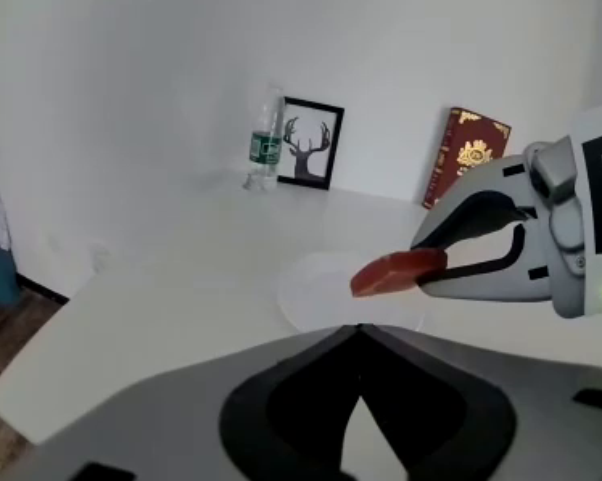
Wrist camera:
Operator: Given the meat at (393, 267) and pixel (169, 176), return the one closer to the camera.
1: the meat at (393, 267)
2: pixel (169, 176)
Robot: 1
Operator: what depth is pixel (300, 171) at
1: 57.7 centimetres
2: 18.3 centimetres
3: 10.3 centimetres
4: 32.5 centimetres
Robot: 1
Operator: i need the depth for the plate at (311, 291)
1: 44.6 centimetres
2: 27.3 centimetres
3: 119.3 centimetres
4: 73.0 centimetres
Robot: 2
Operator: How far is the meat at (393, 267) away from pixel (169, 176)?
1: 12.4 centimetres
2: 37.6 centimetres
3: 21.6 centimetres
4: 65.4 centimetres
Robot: 4
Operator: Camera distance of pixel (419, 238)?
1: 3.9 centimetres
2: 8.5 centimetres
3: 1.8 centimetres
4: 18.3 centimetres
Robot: 4
